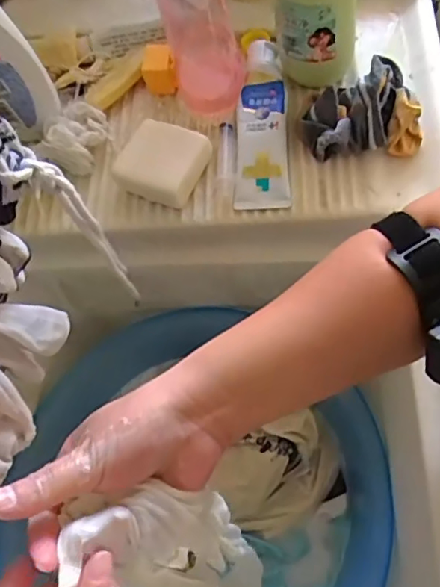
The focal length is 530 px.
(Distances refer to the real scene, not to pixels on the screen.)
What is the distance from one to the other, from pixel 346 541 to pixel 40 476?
1.243ft

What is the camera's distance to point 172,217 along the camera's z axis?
462mm

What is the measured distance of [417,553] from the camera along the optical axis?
0.455m

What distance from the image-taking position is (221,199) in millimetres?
453

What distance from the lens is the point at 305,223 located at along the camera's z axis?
17.72 inches

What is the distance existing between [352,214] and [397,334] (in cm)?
16.6

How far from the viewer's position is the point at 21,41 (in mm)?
427

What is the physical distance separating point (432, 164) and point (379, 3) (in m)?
0.201

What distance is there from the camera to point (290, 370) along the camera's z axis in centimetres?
30.3

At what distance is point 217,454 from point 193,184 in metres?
0.251

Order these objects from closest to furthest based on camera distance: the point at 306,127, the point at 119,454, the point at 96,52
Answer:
the point at 119,454, the point at 306,127, the point at 96,52

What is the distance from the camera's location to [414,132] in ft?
1.449

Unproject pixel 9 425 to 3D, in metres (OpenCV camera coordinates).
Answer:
(-0.115, 0.072, 0.313)

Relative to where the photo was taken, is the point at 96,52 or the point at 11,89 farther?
the point at 96,52

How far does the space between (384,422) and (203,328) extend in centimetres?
21.8

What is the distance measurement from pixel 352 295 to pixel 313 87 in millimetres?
274

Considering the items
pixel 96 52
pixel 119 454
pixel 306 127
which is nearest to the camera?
pixel 119 454

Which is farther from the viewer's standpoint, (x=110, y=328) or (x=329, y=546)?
(x=110, y=328)

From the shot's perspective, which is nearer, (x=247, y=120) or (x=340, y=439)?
(x=247, y=120)

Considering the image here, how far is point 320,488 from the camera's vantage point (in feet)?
1.837

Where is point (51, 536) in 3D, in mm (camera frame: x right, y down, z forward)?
(-83, 121, 283)

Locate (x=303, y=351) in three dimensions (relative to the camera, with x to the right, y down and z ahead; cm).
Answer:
(4.9, 3.2, 30.0)

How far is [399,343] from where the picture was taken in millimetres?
304
